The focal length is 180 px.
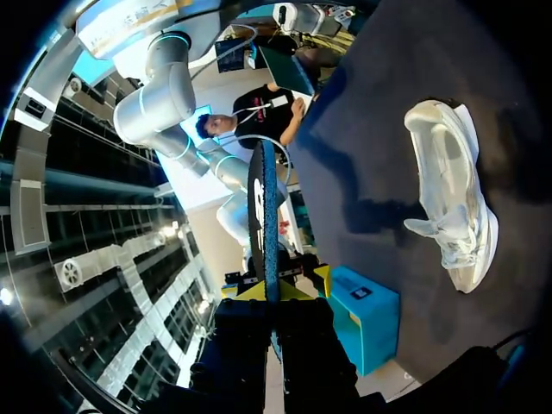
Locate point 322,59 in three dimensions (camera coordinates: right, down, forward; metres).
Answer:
(0.295, -0.938, 0.814)

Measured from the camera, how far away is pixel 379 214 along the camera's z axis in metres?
0.420

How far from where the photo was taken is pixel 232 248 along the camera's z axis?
2433 millimetres

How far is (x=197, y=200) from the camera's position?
1993 mm

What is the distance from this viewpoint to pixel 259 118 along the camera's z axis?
1196 mm

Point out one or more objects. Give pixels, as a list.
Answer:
- shoe (448,199)
- insole (264,216)

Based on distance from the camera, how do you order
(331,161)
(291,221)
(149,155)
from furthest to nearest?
(149,155), (291,221), (331,161)

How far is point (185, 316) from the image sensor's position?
16.198ft

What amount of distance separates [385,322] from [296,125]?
1.149m

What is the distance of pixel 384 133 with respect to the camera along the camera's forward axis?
0.318m

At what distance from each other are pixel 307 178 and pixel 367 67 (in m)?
0.630

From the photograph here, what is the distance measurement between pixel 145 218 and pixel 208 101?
15.049 feet

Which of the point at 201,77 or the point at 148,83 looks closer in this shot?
the point at 148,83

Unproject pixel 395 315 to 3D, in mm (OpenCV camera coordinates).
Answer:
(346, 298, 374)

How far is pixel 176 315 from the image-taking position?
4474mm

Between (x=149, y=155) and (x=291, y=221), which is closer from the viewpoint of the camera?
(x=291, y=221)

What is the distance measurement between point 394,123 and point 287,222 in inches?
65.93

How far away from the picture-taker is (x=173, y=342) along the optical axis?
3705 mm
